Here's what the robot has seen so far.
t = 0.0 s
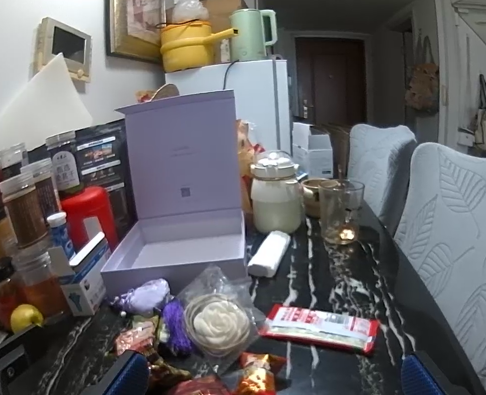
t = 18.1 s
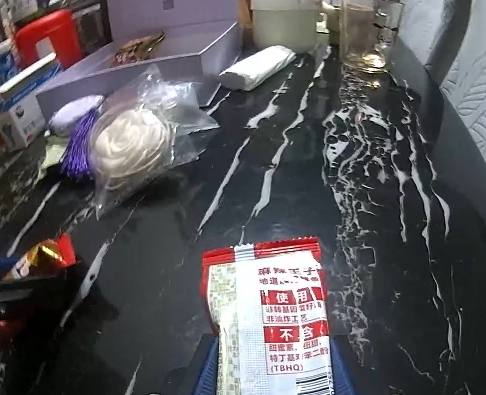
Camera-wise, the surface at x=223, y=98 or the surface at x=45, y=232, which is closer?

surface at x=45, y=232

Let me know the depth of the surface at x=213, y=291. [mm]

133

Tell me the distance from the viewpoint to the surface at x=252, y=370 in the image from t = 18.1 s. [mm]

100

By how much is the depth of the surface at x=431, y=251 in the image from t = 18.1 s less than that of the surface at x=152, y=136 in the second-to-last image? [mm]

443

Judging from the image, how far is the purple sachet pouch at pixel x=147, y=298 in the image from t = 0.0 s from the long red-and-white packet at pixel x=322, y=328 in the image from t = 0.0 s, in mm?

226

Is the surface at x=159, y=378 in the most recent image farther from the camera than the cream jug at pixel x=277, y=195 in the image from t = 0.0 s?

no

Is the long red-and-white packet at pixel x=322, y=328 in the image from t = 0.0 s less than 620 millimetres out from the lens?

yes

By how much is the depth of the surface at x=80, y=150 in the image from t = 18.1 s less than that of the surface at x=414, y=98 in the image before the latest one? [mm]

1848

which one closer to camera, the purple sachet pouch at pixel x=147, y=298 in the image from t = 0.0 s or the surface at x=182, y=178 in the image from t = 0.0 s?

purple sachet pouch at pixel x=147, y=298 in the image from t = 0.0 s

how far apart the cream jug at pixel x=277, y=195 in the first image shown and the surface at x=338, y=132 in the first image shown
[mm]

889

